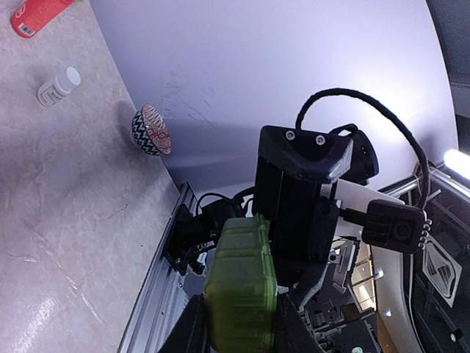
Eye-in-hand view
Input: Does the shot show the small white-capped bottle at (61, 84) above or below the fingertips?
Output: Above
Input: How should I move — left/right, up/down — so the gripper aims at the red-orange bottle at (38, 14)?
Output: 26.3 cm to the left, 18.2 cm up
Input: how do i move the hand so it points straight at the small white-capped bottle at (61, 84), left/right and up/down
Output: 21.9 cm to the left, 7.6 cm up
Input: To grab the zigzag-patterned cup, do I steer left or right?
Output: Left
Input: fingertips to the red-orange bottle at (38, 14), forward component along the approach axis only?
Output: 23.6 cm
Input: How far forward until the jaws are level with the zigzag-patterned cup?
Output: 39.7 cm
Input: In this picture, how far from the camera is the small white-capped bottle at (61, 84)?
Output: 26.1 cm
